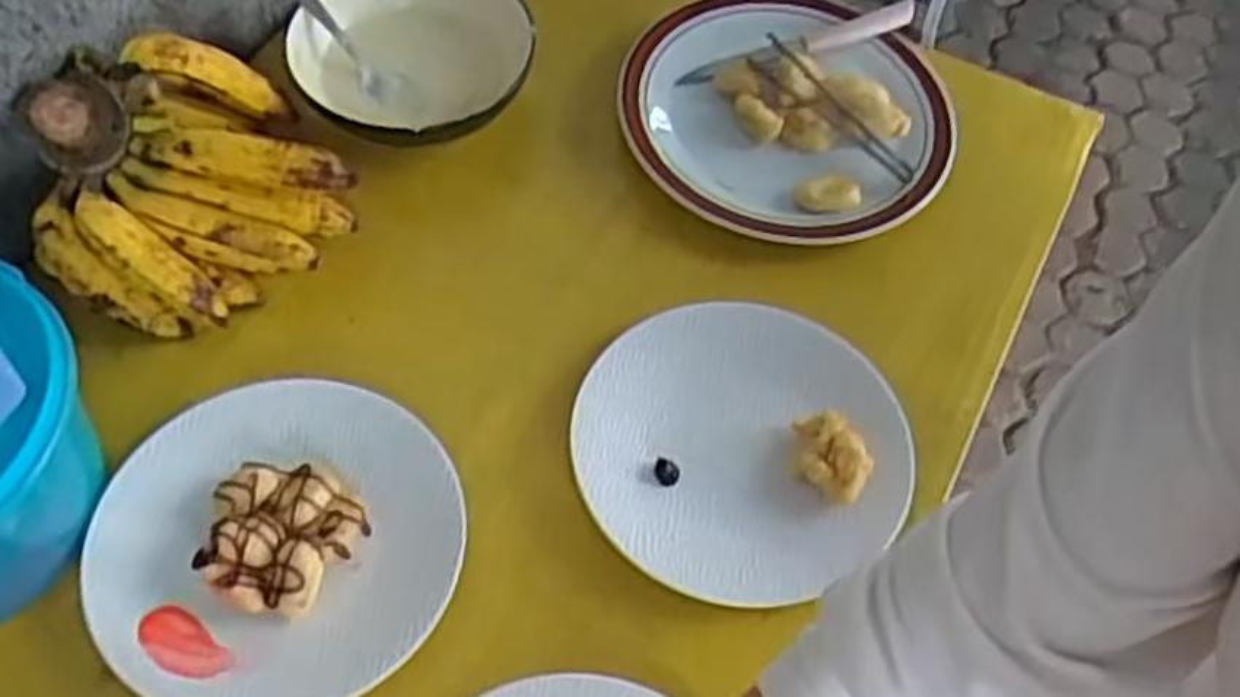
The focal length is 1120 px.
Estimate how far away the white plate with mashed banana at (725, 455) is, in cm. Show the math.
Endpoints: (568, 450), (914, 450)
Physical span ≈ 20.9 cm
Span in the image = 914 - 568 = 346 px
Depth = focal length · physical span / span in the image = 1120 · 20.9 / 346 = 67.7 cm
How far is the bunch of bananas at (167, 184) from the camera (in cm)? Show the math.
Endpoints: (30, 223), (356, 221)
Physical span ≈ 21.3 cm
Span in the image = √((356 - 30)² + (223 - 221)²) = 326 px
Depth = focal length · physical span / span in the image = 1120 · 21.3 / 326 = 73.2 cm
